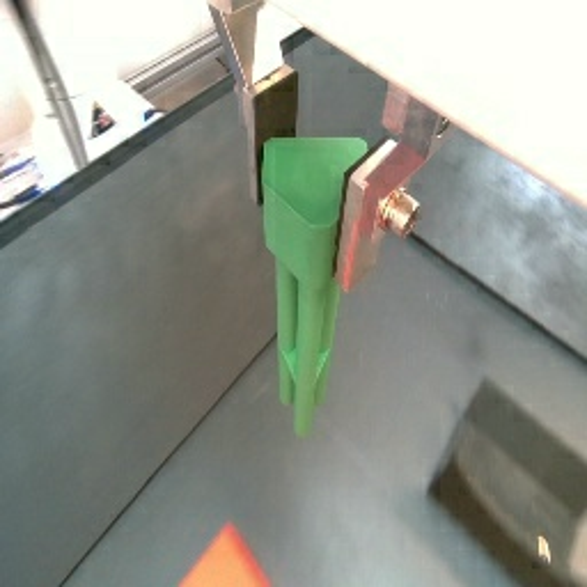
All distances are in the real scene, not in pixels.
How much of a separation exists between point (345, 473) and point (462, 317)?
0.221 metres

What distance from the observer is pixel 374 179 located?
0.108 m

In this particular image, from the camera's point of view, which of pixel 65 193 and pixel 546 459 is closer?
pixel 65 193

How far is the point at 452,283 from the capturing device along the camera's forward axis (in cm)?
48.6

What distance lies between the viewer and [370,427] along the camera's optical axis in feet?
1.285

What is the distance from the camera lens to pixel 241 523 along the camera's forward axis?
34.7 cm

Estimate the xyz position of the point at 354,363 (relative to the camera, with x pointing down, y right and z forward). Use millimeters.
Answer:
(60, 81, 429)

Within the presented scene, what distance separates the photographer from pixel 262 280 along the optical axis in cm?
42.9

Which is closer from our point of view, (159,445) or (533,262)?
(159,445)

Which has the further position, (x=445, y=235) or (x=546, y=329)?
(x=445, y=235)

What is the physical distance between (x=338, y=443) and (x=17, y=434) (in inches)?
11.64

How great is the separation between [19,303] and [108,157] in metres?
0.123

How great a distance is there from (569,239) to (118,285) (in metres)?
0.512

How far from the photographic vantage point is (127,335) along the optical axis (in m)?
0.346

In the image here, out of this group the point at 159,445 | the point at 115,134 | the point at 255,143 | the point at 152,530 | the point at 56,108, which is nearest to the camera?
the point at 255,143

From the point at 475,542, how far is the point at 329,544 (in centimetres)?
13.9

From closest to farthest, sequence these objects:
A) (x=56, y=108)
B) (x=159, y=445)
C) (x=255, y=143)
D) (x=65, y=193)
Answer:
(x=255, y=143) → (x=65, y=193) → (x=159, y=445) → (x=56, y=108)

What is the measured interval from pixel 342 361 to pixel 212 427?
16.1 centimetres

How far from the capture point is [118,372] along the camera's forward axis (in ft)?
1.123

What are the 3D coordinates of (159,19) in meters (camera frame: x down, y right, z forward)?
(-0.456, -0.280, 0.782)

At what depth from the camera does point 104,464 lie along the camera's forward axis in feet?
1.107

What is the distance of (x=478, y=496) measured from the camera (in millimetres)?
350

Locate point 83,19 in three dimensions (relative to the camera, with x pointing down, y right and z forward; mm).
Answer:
(-237, -232, 406)
